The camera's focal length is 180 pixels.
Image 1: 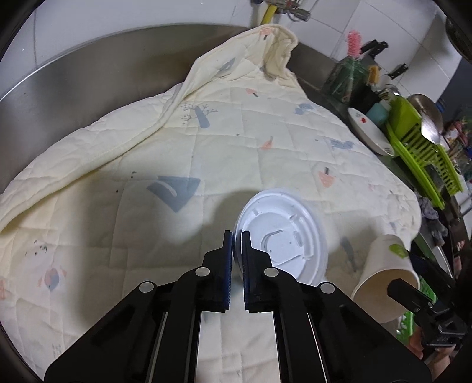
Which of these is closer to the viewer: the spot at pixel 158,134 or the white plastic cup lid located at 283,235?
The white plastic cup lid located at 283,235.
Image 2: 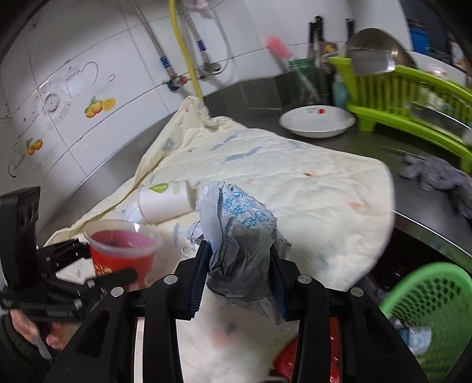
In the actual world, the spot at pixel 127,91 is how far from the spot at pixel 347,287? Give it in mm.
Close to 699 mm.
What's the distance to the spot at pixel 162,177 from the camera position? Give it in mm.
Estimated at 444 mm.
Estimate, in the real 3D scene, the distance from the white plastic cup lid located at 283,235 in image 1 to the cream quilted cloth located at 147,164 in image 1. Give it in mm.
Estimated: 145 mm.
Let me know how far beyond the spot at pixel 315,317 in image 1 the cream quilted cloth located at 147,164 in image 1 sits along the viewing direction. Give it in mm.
Something like 105 mm.
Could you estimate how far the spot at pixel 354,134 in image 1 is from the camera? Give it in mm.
366 mm or so.
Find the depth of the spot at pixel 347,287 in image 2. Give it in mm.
It's about 225 mm away.
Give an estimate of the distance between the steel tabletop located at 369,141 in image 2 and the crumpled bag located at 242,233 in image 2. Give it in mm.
About 371 mm.
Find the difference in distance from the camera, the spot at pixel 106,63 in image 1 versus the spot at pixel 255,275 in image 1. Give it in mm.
44 mm farther.
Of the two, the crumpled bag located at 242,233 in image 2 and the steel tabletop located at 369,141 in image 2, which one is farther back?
Probably the steel tabletop.
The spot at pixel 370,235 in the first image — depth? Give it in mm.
196 mm.
